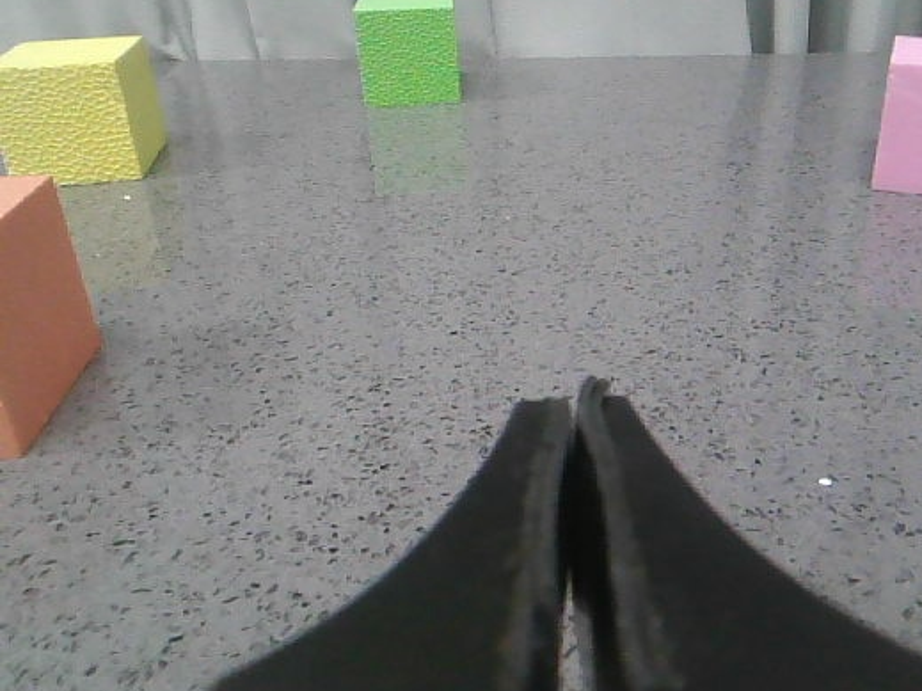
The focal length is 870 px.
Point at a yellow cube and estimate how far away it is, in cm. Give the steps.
Position in the image: (80, 107)
Opposite edges: (76, 40), (85, 182)
Size in the image = √((85 − 76)² + (182 − 40)²) = 142 px
Real size ≈ 7.4 cm
Distance = focal length × real size ÷ size in the image = 870 × 7.4 ÷ 142 = 45.3 cm
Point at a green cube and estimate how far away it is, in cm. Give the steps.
Position in the image: (404, 31)
Opposite edges: (359, 52), (454, 44)
Size in the image = √((454 − 359)² + (52 − 44)²) = 95 px
Real size ≈ 5.9 cm
Distance = focal length × real size ÷ size in the image = 870 × 5.9 ÷ 95 = 54.0 cm
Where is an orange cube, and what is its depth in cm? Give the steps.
Position in the image: (48, 333)
Opposite edges: (50, 178), (50, 414)
Size in the image = 414 − 178 = 236 px
Real size ≈ 7.2 cm
Distance = focal length × real size ÷ size in the image = 870 × 7.2 ÷ 236 = 26.5 cm
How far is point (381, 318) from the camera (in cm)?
31.0
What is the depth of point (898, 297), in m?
0.315
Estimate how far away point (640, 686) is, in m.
0.063
